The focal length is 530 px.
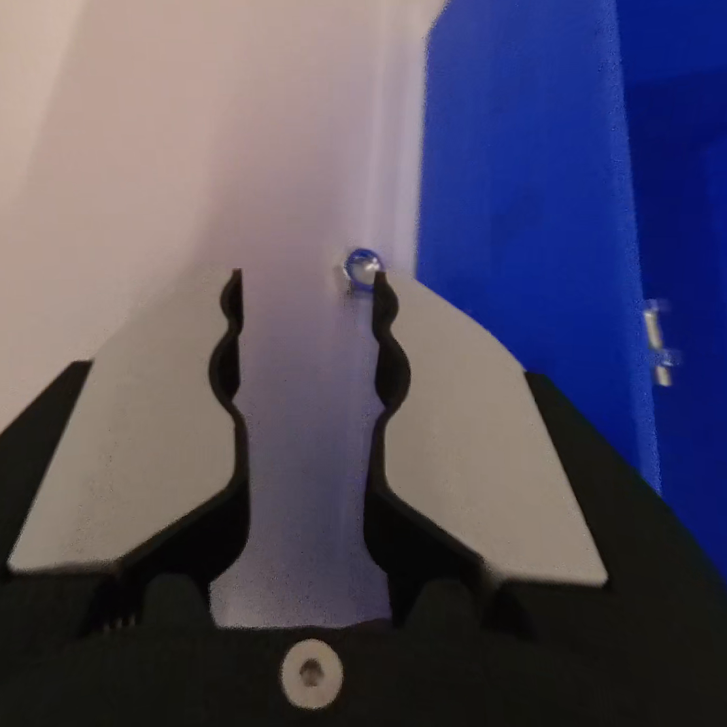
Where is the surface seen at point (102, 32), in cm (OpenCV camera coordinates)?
(-9.2, -11.7, 16.3)

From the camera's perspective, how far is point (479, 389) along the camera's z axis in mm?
90

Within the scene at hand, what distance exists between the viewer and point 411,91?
0.222 meters

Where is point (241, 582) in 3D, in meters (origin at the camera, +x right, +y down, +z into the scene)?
(-0.037, 0.062, 0.158)

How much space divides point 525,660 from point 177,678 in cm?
3.2

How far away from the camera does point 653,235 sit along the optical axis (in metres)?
0.272

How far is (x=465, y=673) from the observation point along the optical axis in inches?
2.11

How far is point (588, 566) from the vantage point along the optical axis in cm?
6.8

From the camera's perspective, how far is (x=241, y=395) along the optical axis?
16.7 centimetres

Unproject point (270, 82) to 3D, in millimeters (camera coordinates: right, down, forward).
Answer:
(-37, -110, 190)

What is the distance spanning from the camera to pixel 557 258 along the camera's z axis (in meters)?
0.124

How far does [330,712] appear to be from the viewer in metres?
0.050

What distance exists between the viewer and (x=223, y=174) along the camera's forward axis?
0.176 metres
